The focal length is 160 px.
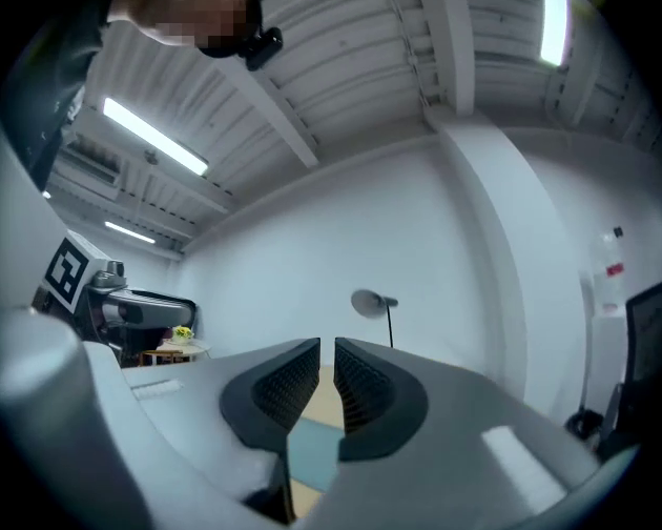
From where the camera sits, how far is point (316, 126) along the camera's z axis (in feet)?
4.387

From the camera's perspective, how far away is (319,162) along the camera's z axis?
1.552m

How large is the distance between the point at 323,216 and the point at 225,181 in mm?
1594

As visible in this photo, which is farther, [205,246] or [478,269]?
[205,246]

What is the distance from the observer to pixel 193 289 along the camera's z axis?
2287mm

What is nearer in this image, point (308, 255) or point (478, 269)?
point (478, 269)

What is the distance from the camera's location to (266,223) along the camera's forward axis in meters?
1.806

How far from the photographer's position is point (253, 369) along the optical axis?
0.204ft

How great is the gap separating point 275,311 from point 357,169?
1.635 m

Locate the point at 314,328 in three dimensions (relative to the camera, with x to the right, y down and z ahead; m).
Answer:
(-0.135, 0.528, 1.263)

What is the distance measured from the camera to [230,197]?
6.937 ft

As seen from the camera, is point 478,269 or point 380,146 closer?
point 478,269

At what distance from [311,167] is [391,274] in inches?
55.52

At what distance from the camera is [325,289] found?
1314 millimetres

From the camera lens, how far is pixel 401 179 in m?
1.249

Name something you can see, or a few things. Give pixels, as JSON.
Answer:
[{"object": "tray", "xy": [312, 454]}]

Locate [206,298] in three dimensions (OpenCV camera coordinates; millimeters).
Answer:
(-1899, 510, 2044)

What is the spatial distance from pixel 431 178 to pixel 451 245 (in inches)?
24.88
